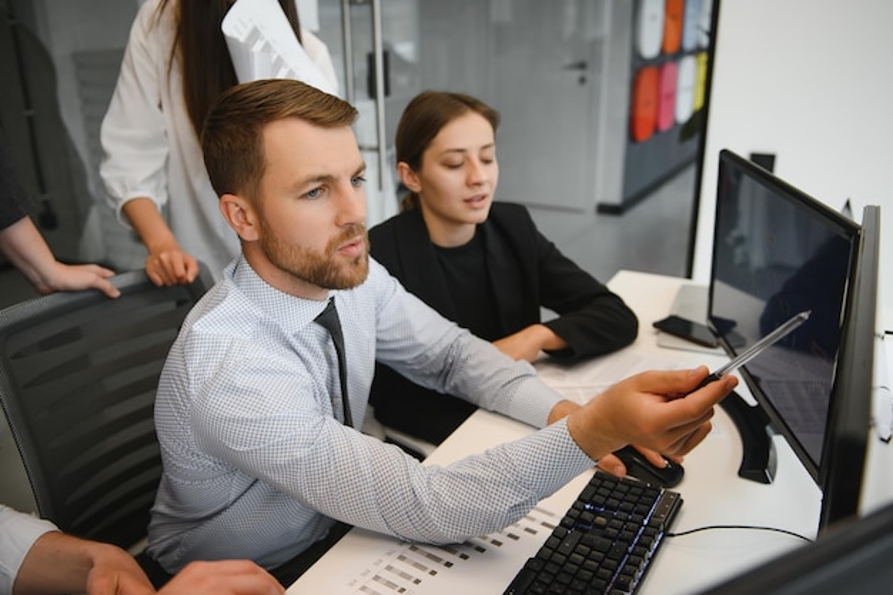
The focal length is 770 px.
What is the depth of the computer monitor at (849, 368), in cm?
57.9
